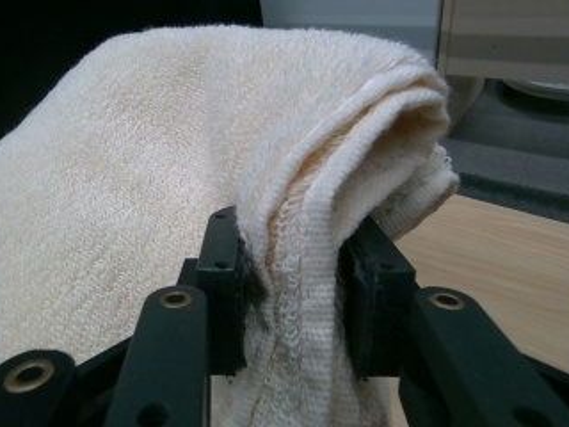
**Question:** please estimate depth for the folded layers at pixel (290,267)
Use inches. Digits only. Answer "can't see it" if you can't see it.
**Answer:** 3.0

